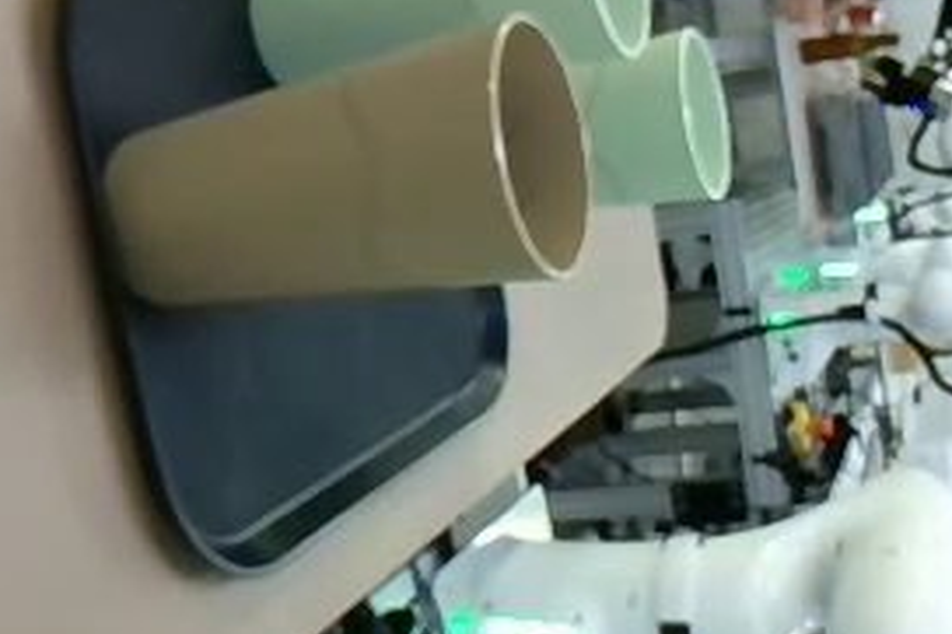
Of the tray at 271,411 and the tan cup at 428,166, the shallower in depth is the tan cup.
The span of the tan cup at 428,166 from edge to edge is 7.0 cm.
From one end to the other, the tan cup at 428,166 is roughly 16.4 cm.
